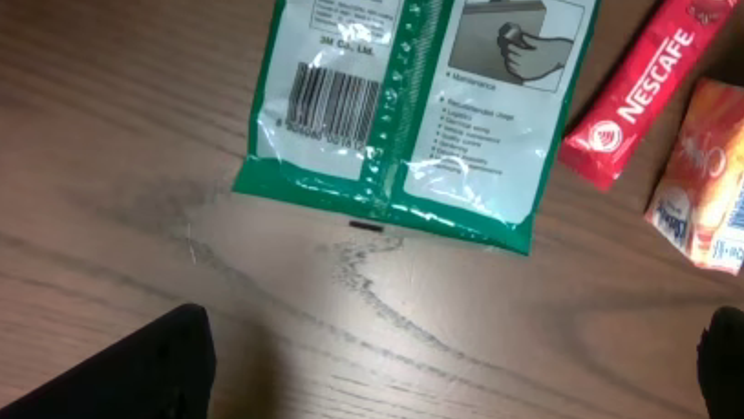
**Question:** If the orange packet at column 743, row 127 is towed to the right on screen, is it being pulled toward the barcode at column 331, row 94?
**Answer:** no

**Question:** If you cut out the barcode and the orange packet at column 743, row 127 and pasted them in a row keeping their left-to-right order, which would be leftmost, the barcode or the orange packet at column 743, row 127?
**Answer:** the barcode

